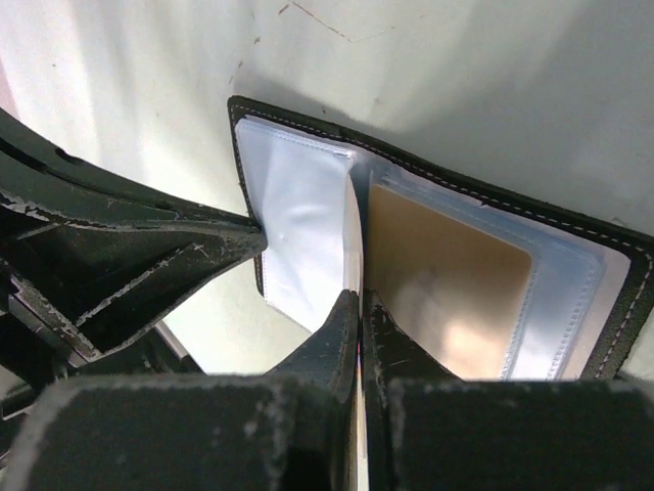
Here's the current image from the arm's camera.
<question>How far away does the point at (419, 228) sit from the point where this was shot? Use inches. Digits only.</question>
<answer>5.3</answer>
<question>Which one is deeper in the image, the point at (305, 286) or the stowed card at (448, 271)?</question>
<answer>point at (305, 286)</answer>
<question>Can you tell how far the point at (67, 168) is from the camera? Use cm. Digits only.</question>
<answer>15.3</answer>
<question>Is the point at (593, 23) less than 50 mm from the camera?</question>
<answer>No</answer>
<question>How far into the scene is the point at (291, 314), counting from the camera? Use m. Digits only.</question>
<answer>0.213</answer>
